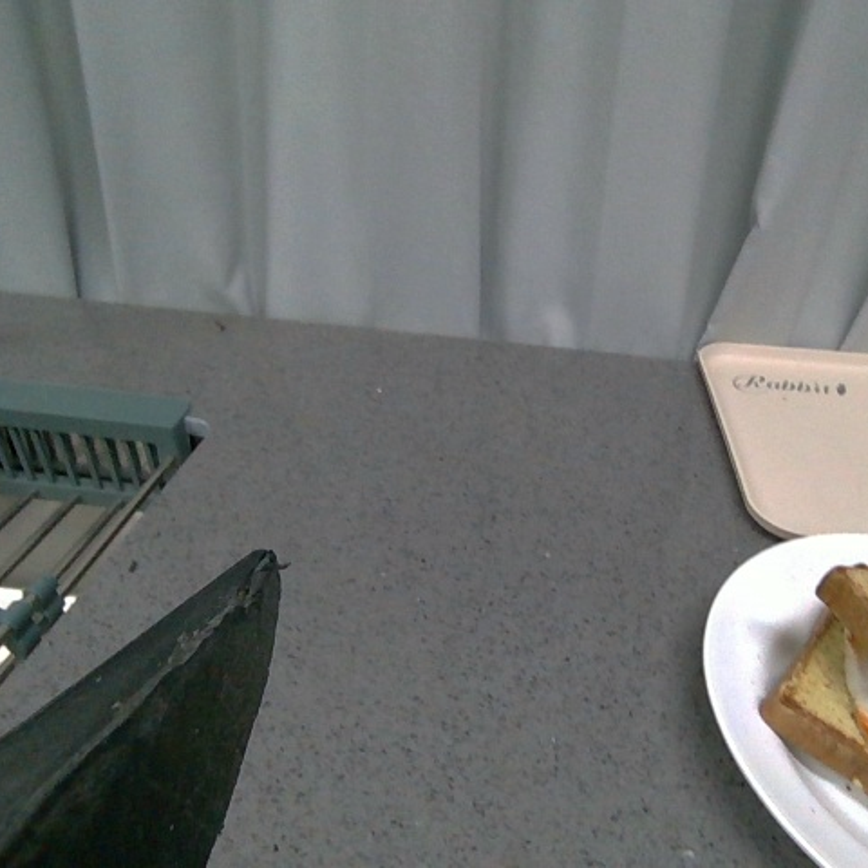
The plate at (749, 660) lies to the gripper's right.
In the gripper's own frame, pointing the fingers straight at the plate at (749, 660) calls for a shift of 10.9 cm to the right and 19.8 cm down.
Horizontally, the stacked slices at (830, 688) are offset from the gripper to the right.
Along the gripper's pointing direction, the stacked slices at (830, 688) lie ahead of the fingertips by 14.6 cm.
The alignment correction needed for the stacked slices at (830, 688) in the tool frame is 13.7 cm to the right and 19.0 cm down.
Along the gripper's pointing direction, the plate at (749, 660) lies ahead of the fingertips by 17.0 cm.
